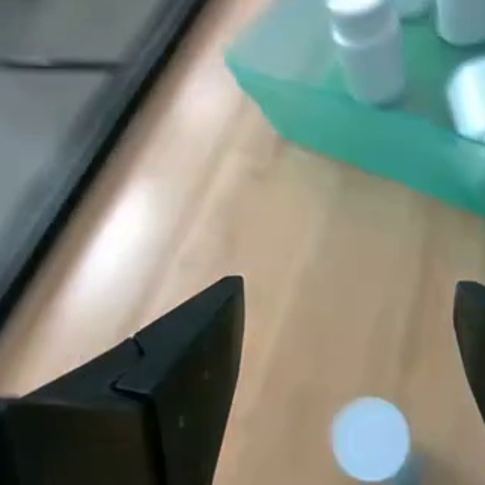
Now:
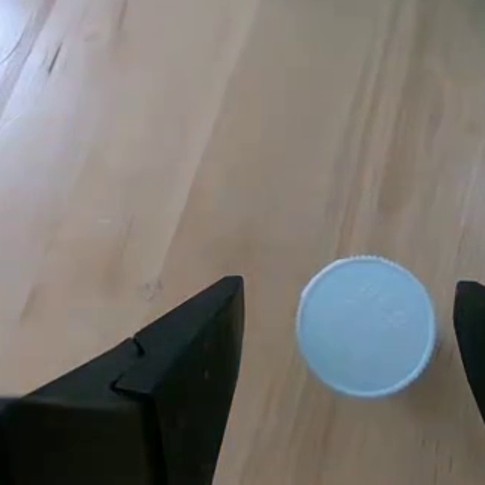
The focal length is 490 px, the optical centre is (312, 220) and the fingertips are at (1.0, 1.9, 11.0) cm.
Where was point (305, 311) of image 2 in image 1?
[337, 430]
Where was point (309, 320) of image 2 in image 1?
[341, 437]
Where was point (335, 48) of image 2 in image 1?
[371, 256]
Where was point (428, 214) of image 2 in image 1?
[433, 373]
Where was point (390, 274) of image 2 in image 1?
[387, 411]
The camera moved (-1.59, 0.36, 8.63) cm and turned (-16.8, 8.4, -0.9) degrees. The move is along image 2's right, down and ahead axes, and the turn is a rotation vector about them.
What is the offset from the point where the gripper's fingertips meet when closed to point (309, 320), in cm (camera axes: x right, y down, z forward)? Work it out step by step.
Same point in image 1: (341, 437)
Lens distortion: small
Without the rotation = (341, 437) rotated by (16.8, -8.4, 0.9) degrees = (267, 281)
Parallax in x = 267 - 309 = -42 px
Pixels from centre = 267 - 312 = -45 px
Depth = (focal length * move right - pixels from centre * move ahead) / parallax = (490 * (-1.59) - (-45) * 8.63) / (-42) = (-779.1 - (-388.35)) / (-42) = -390.75 / (-42) = 9.3 cm
Right of the camera = (x - centre x) * depth / focal length = (309 - 312) * 9.3 / 490 = -0.1 cm
Down from the camera = (y - centre y) * depth / focal length = (320 - 220) * 9.3 / 490 = 1.9 cm
From the fingertips = (right, down, depth) - fingertips = (-0.1, 1.9, 9.3) - (1.0, 1.9, 11.0) = (-1.1, 0.0, -1.7) cm
Between the fingers? yes
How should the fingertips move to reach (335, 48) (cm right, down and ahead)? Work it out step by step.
Same point in image 1: (371, 256)
Lens distortion: small
Without the rotation = (371, 256) rotated by (16.8, -8.4, 0.9) degrees = (299, 111)
Parallax in y = 111 - 48 = 63 px
Pixels from centre = 111 - 220 = -109 px
Depth = (focal length * move down - pixels from centre * move ahead) / parallax = (490 * 0.36 - (-109) * 8.63) / 63 = (176.4 - (-940.67)) / 63 = 1117.07 / 63 = 17.7 cm
Right of the camera = (x - centre x) * depth / focal length = (335 - 312) * 17.7 / 490 = 0.8 cm
Down from the camera = (y - centre y) * depth / focal length = (48 - 220) * 17.7 / 490 = -6.2 cm
From the fingertips = (right, down, depth) - fingertips = (0.8, -6.2, 17.7) - (1.0, 1.9, 11.0) = (-0.2, -8.1, 6.7) cm
Between the fingers? no
